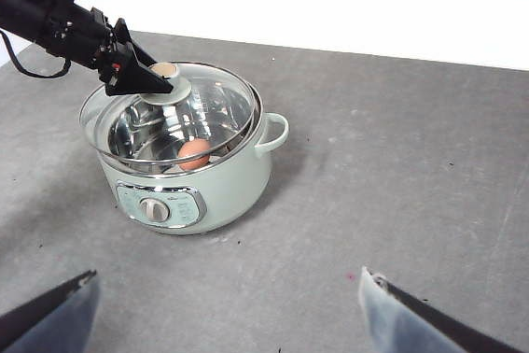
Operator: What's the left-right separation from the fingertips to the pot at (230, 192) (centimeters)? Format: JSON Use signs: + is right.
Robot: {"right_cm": -0.8}
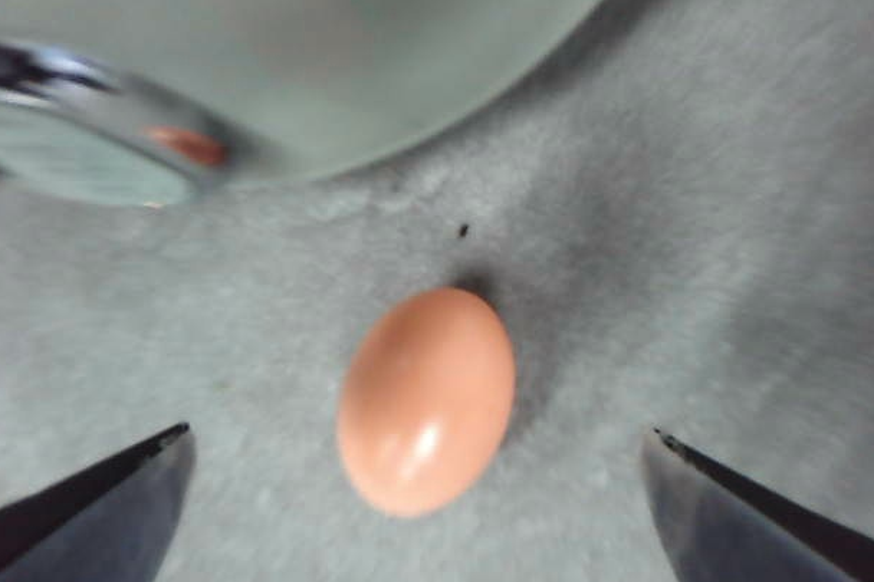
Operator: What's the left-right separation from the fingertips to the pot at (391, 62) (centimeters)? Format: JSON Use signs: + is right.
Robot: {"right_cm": -0.6}
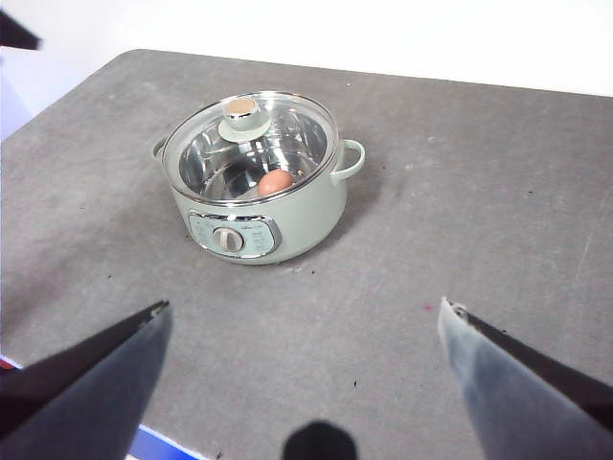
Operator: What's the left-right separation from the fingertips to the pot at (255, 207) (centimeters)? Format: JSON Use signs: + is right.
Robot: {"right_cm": -6.8}
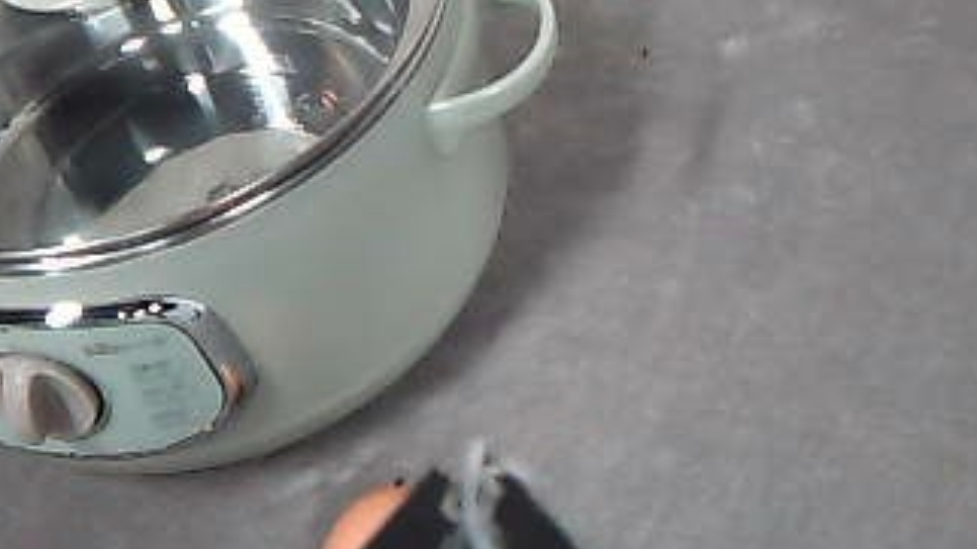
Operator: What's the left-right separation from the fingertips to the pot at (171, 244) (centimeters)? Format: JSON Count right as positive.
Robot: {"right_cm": -9.0}
